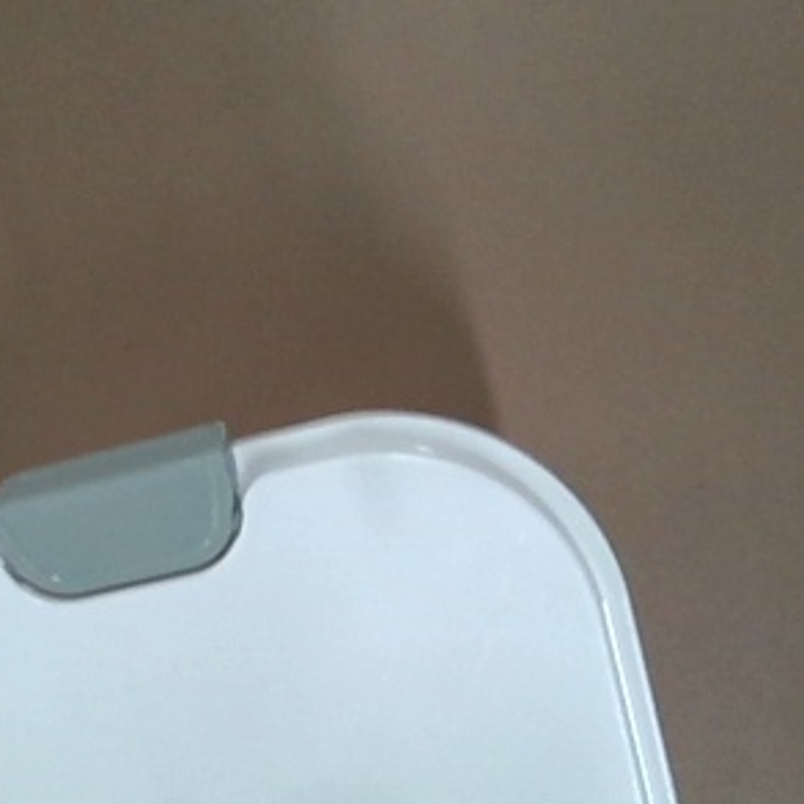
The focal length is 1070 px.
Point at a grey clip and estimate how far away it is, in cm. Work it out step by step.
Pixel: (138, 511)
Opposite edges: (1, 548), (237, 488)
Apparent size = sqrt((237 - 1)**2 + (548 - 488)**2) = 244 px
Physical size ~ 6.4 cm
Depth = focal length * physical size / apparent size = 1070 * 6.4 / 244 = 28.1 cm
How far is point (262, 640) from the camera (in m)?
0.27
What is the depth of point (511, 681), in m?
0.26
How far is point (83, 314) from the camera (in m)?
0.42
